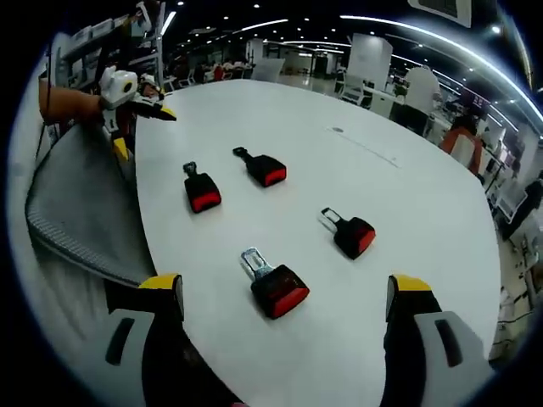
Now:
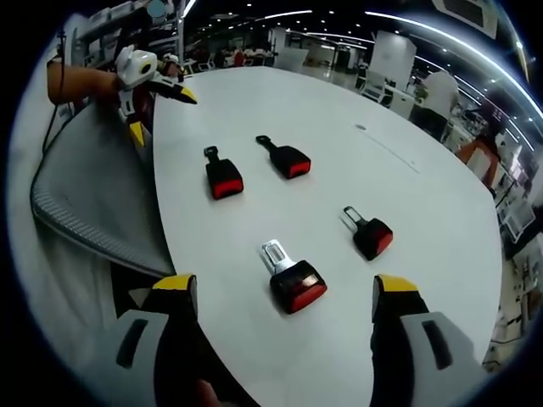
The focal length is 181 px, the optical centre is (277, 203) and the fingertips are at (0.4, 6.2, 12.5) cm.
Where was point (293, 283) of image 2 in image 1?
[273, 288]
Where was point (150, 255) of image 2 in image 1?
[139, 272]
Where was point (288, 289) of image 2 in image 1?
[269, 295]
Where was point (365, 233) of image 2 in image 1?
[345, 233]
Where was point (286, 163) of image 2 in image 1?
[262, 172]
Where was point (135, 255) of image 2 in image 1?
[125, 272]
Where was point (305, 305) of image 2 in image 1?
[287, 310]
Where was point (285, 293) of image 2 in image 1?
[267, 299]
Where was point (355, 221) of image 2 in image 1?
[334, 222]
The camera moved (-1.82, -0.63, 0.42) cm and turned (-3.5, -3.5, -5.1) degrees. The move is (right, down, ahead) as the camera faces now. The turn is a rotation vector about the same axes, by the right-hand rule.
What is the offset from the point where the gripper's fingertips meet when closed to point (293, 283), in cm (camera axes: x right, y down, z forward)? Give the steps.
In image 1: (273, 288)
Lens distortion: too large to triangulate
Depth ≈ 17.7 cm
Right of the camera ≈ 1.7 cm
Down from the camera ≈ 8.5 cm
Offset = (right, down, depth) - fingertips = (1.7, 8.5, 17.7) - (0.4, 6.2, 12.5) = (1.3, 2.3, 5.2) cm
If I closed now, would that point be between the fingertips? no
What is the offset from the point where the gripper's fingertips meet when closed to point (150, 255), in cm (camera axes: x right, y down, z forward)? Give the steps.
In image 1: (139, 272)
Lens distortion: too large to triangulate
Depth ≈ 18.4 cm
Right of the camera ≈ -16.4 cm
Down from the camera ≈ 6.8 cm
Offset = (right, down, depth) - fingertips = (-16.4, 6.8, 18.4) - (0.4, 6.2, 12.5) = (-16.8, 0.6, 5.9) cm
If I closed now, would that point be between the fingertips? no
